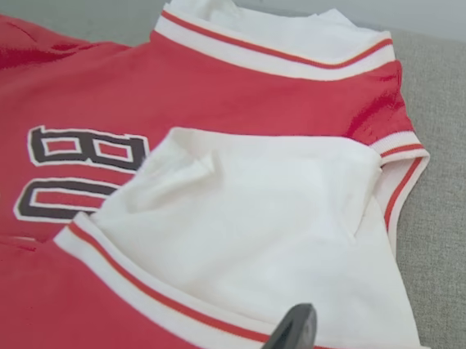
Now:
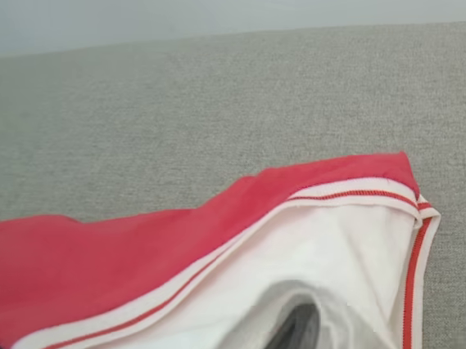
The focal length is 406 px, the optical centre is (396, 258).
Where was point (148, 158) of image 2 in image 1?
hidden
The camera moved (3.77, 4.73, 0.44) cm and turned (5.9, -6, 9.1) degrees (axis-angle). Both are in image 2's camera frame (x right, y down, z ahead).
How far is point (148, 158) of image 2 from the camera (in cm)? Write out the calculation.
Match in image 1: hidden, so can't triangulate
Depth by eye ≈ 22.1 cm
